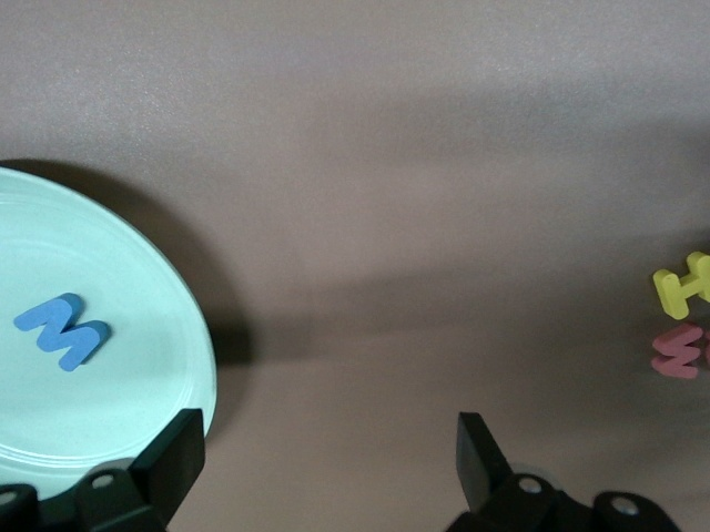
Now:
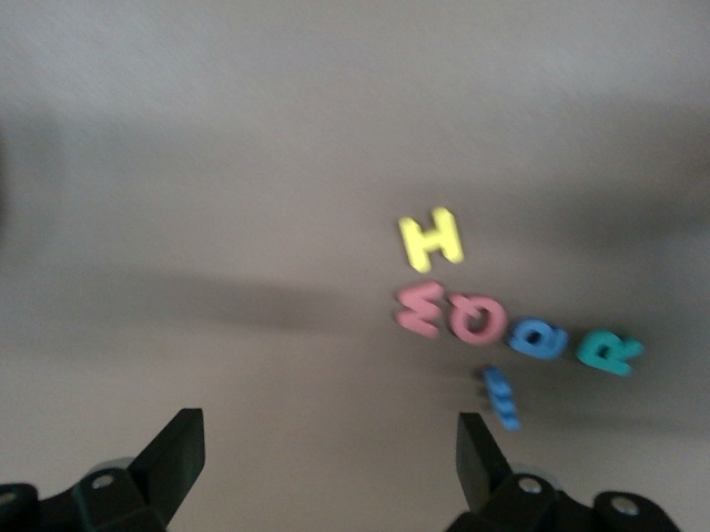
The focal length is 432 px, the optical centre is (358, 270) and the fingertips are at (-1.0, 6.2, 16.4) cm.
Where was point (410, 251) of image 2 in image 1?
[666, 301]
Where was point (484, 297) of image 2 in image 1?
out of view
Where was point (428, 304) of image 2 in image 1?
[687, 347]
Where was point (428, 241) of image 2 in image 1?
[685, 288]
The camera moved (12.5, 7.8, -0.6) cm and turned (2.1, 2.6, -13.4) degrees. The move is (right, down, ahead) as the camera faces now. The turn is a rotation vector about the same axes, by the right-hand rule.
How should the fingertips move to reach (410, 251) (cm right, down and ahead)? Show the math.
Match in image 1: (666, 301)
Lens distortion: small
With the camera's turn undone = (666, 301) rotated by (-2.1, -2.6, 13.4) degrees = (622, 382)
Shift in x = 622 − 410 = 212 px
Pixels from centre = 622 − 358 = 264 px
Depth = (focal length × move right − pixels from centre × move ahead) ÷ shift = (432 × 12.5 − 264 × (-0.6)) ÷ 212 = (5400 − (-158.4)) ÷ 212 = 5558.4 ÷ 212 = 26.2 cm
Right of the camera = (x − centre x) × depth ÷ focal length = (410 − 358) × 26.2 ÷ 432 = 3.2 cm
Down from the camera = (y − centre y) × depth ÷ focal length = (251 − 270) × 26.2 ÷ 432 = -1.2 cm
Offset = (right, down, depth) − fingertips = (3.2, -1.2, 26.2) − (-1.0, 6.2, 16.4) = (4.2, -7.4, 9.8) cm
Would the fingertips close on that exact spot? no
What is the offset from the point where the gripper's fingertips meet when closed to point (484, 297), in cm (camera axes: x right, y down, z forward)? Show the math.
Match in image 1: out of view, so can't triangulate
Depth ≈ 26.9 cm
Right of the camera = (x − centre x) × depth ÷ focal length = (484 − 358) × 26.9 ÷ 432 = 7.8 cm
Down from the camera = (y − centre y) × depth ÷ focal length = (297 − 270) × 26.9 ÷ 432 = 1.7 cm
Offset = (right, down, depth) − fingertips = (7.8, 1.7, 26.9) − (-1.0, 6.2, 16.4) = (8.8, -4.5, 10.5) cm
Would the fingertips close on that exact spot? no
